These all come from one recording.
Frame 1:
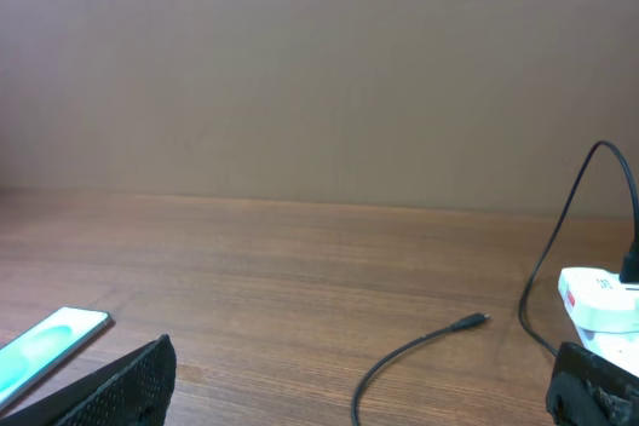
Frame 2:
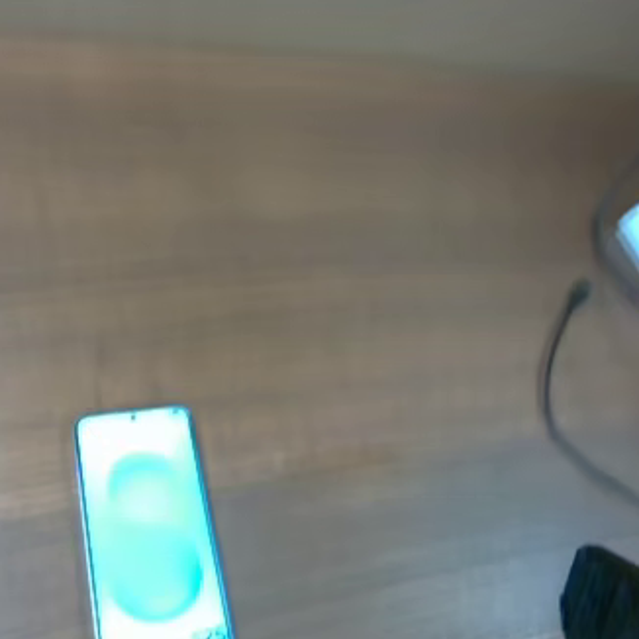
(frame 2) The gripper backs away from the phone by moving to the right.
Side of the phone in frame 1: left.
